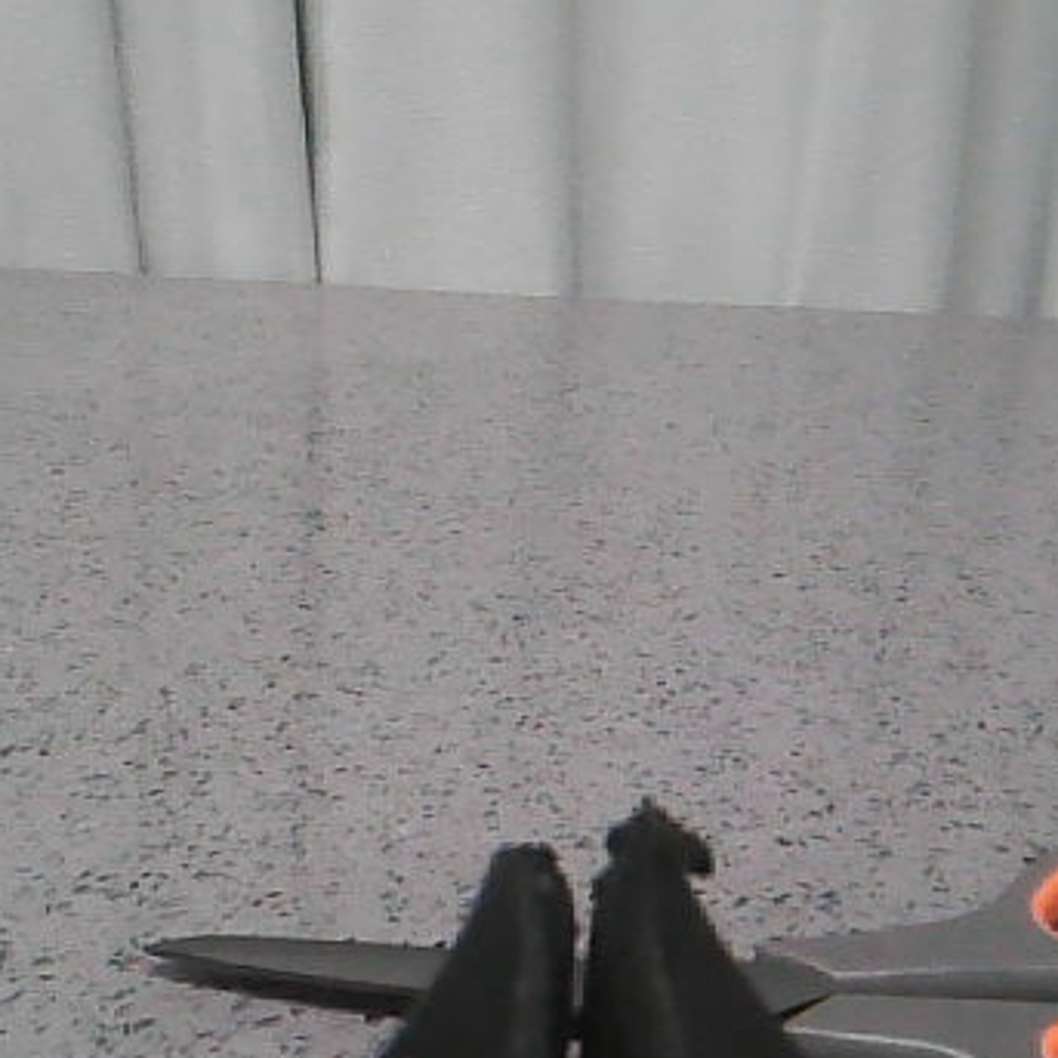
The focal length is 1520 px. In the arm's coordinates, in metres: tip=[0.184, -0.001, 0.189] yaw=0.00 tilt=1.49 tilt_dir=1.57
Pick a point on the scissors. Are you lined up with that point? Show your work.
Scissors: at (982, 1037)
Going straight down, the gripper lands: below the image
Gap right in the image ≈ 0.064 m
Gap up in the image ≈ 0.079 m
Image right, in the arm's axes = (cos(yaw), sin(yaw)) = (cos(0.00), sin(0.00)) = (1.000, 0.000)
Image up, in the arm's axes = (-sin(yaw), cos(yaw)) = (0.000, 1.000)
Move = gap right × image right + gap up × image up = 0.064 × (1.000, 0.000) + 0.079 × (0.000, 1.000) = (0.064, 0.079) m
Target = tip + move = (0.184, -0.001) + (0.064, 0.079) = (0.248, 0.078) m
Distance to move = √(0.064² + 0.079²) = 0.102 m
Lined up (within 0.02 m)? 0.102 ≥ 0.02, so no
